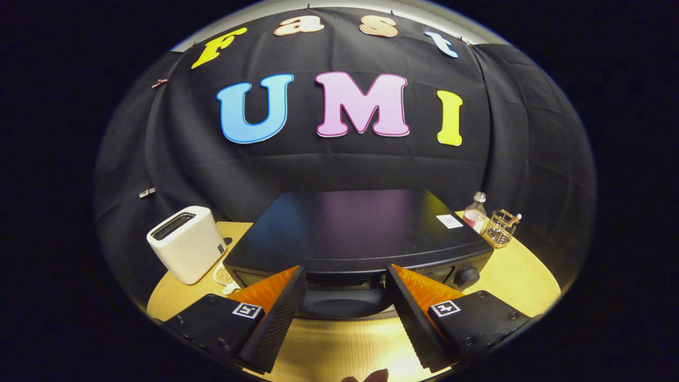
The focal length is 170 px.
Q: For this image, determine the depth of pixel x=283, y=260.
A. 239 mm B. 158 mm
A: B.
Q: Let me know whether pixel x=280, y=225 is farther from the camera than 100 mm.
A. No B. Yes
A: B.
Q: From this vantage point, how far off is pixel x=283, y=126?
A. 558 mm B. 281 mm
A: A.
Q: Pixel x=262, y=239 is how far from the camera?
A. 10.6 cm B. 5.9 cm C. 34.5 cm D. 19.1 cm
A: D.
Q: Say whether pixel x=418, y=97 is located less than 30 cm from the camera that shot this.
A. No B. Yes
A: A.
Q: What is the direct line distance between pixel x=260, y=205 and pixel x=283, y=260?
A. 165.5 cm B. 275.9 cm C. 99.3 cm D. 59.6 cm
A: D.
